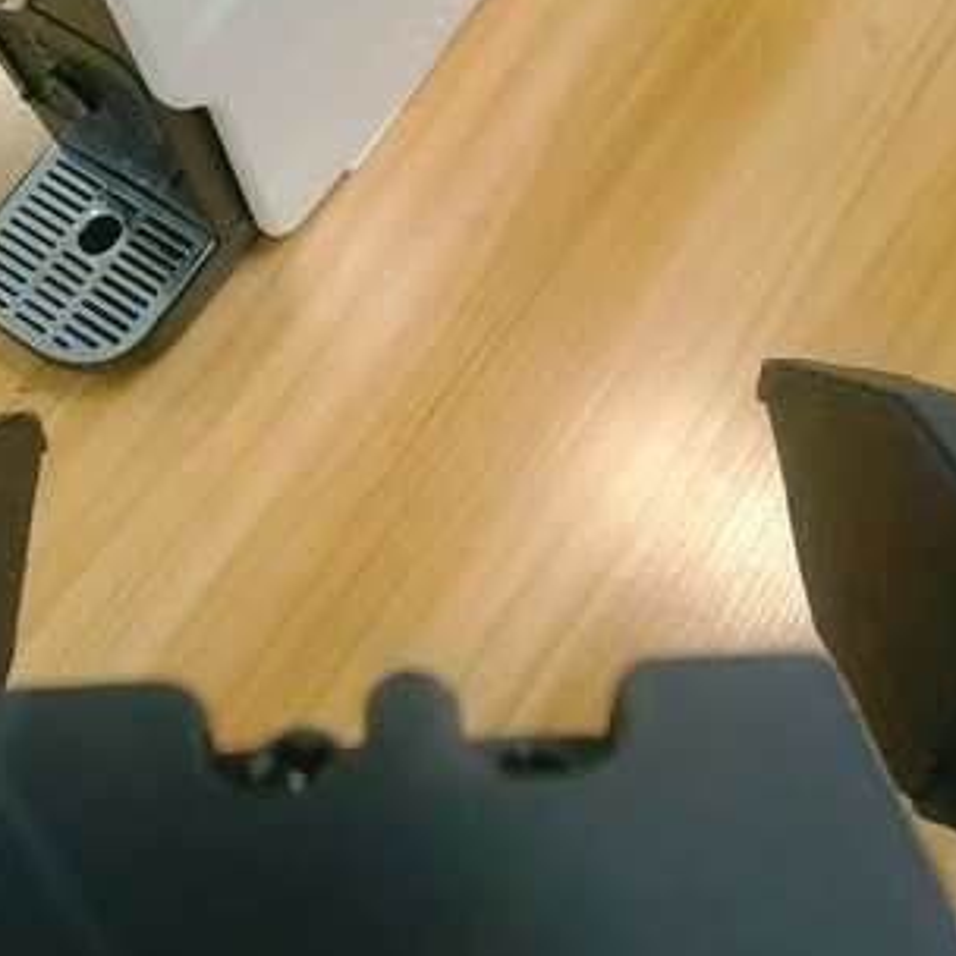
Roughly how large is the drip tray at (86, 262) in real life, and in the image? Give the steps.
Real size ≈ 7.4 cm
Edge pixels: (25, 343), (134, 189)
Apparent size = √((134 - 25)² + (343 - 189)²) = 189 px
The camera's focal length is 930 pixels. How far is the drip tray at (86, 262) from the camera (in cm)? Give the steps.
Depth = focal length · real size / apparent size = 930 · 7.4 / 189 = 36.4 cm
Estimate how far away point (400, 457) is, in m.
0.36
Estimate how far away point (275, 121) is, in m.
0.32
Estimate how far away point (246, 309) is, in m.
0.38
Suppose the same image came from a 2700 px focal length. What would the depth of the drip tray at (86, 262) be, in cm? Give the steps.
Depth = focal length · real size / apparent size = 2700 · 7.4 / 189 = 105.7 cm
